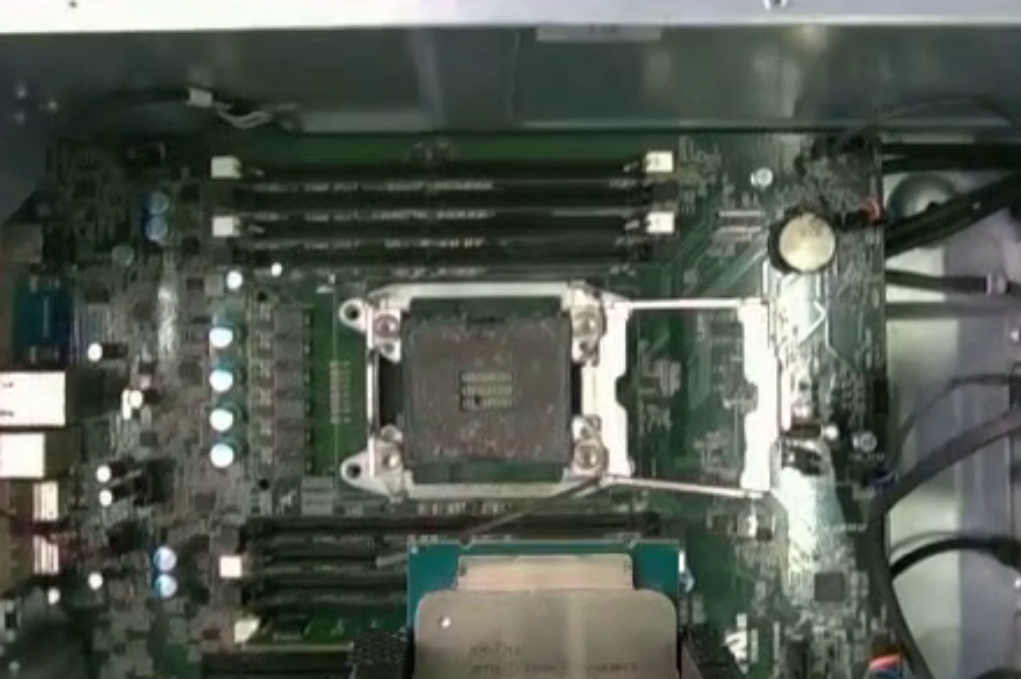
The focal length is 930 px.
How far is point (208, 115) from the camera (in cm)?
30.1
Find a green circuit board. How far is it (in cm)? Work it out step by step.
Position in the image: (217, 256)
Endpoints: (87, 444), (884, 410)
Span in the image = √((884 - 87)² + (444 - 410)²) = 798 px
Physical span ≈ 28.2 cm
Depth = focal length × physical span / span in the image = 930 × 28.2 / 798 = 32.9 cm
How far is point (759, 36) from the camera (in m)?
0.195
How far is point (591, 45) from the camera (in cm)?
21.5
